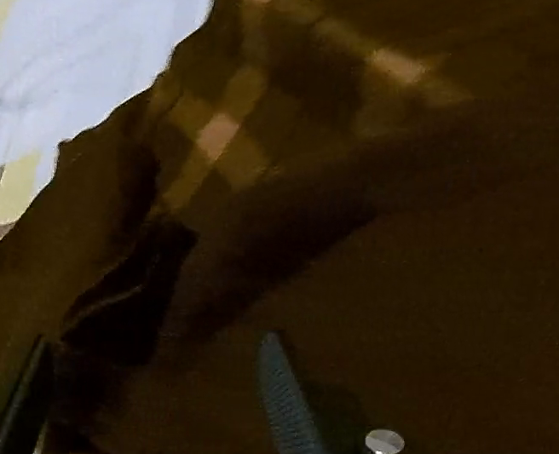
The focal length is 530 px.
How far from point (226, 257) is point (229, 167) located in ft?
0.161

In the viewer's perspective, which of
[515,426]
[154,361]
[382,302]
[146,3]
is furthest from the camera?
[146,3]

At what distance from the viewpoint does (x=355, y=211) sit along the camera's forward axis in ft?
0.526

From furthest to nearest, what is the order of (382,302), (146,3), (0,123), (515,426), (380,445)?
(0,123), (146,3), (382,302), (515,426), (380,445)

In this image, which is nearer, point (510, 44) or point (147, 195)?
point (510, 44)

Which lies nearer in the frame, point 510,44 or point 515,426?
point 515,426

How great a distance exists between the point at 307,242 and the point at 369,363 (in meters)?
0.043

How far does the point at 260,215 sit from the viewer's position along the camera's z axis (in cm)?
16.7

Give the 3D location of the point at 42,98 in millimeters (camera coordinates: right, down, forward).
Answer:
(-172, -96, 352)

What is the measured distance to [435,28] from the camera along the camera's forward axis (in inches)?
6.94

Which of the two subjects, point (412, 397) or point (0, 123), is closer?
point (412, 397)

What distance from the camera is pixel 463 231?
0.143 metres

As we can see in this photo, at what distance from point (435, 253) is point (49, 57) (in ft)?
1.164

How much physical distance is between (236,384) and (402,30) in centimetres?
13.7

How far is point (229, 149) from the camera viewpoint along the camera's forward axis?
211mm

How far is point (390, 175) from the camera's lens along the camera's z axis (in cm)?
15.8

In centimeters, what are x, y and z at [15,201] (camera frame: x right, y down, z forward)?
(-17.0, -1.6, 31.1)

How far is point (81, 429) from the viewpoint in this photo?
0.182 m

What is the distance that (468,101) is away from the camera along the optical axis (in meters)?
0.154

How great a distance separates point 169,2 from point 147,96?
93mm

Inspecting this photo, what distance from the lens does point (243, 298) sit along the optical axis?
170 mm

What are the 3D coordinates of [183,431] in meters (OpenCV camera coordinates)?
(-0.029, 0.067, 0.160)

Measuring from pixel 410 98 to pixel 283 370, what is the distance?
9.9 cm
